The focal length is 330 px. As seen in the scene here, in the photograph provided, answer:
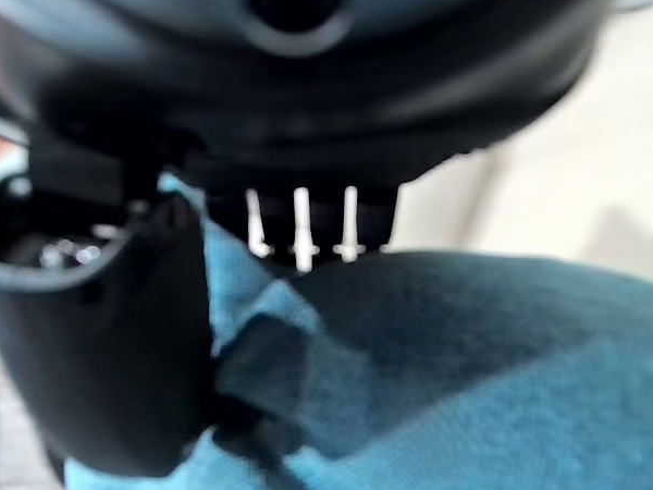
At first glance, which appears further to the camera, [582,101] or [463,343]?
[582,101]

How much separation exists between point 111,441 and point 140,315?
0.027m

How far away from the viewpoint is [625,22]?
0.326m

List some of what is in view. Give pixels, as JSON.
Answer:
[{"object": "cushion", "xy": [461, 371]}]

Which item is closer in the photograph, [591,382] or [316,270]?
[591,382]

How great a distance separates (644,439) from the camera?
0.061 m

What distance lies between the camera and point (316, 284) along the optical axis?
96 mm

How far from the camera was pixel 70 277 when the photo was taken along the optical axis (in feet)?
0.162

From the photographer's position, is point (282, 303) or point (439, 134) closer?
point (439, 134)

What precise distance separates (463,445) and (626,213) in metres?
0.314

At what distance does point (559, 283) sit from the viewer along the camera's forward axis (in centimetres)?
8.5

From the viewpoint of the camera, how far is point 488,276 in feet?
0.291

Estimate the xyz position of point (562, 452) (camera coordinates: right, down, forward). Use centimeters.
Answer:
(4.5, 4.0, 6.3)

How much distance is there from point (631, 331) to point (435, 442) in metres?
0.048

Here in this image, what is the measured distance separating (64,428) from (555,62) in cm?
10.7

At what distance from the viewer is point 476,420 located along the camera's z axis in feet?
0.222

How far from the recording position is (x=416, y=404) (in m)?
0.072

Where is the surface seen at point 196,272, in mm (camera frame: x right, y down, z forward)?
(-29, 6, 72)
